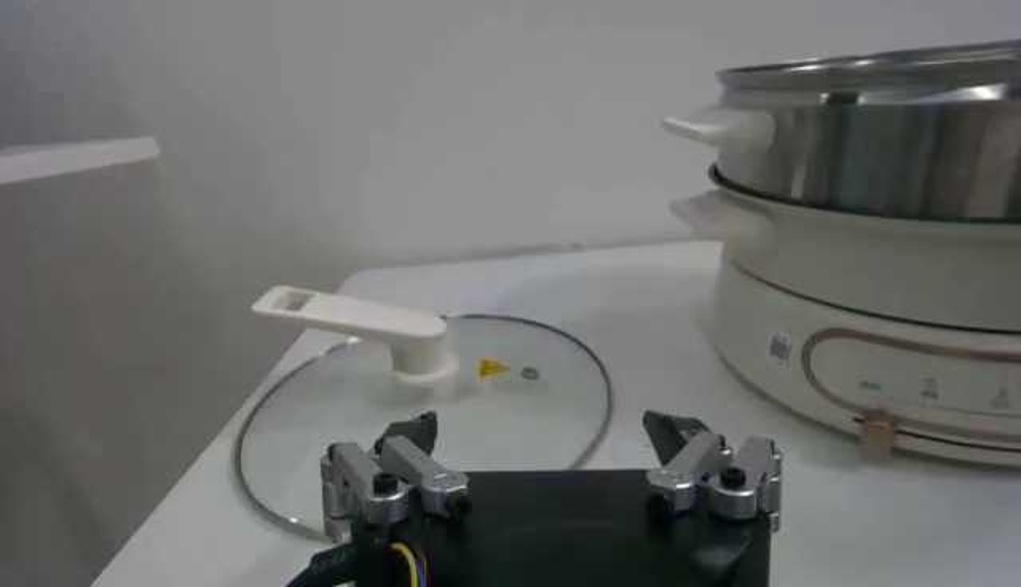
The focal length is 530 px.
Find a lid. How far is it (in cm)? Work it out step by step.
Location: (522, 401)
Edge pixels: (235, 467), (600, 364)
Apparent size = √((600 − 235)² + (467 − 364)²) = 379 px
True size ≈ 28.3 cm
Depth = focal length × true size ÷ apparent size = 530 × 28.3 ÷ 379 = 39.6 cm
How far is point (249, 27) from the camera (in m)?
0.617
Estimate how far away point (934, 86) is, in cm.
23.6
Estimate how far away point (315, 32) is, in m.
0.619
